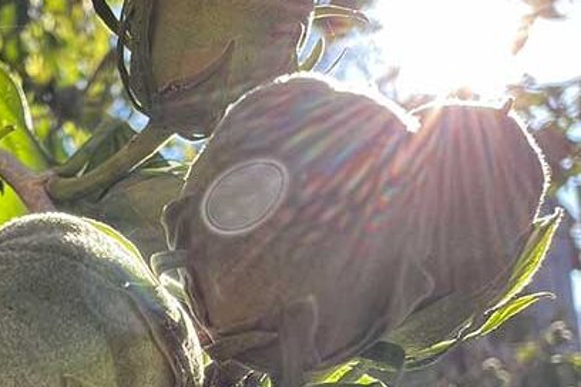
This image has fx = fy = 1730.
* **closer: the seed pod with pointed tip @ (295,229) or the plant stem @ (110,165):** seed pod with pointed tip
